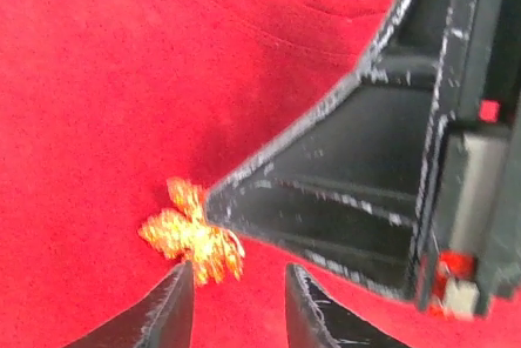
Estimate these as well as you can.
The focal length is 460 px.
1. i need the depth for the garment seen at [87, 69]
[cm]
Approx. 19.7 centimetres.
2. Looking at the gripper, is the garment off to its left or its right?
Left.
